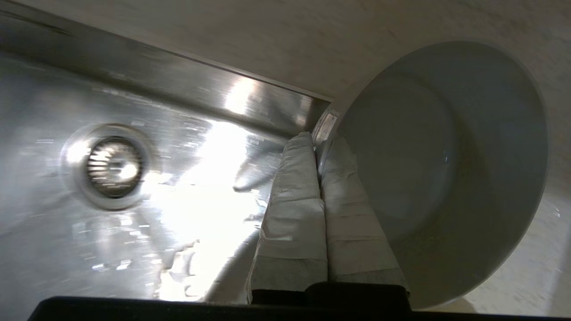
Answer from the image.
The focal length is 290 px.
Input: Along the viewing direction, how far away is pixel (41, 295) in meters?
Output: 0.381 m
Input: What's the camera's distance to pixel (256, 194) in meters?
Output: 0.396 m
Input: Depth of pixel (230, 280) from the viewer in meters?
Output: 0.398 m
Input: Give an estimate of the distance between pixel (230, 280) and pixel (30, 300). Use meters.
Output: 0.265 m
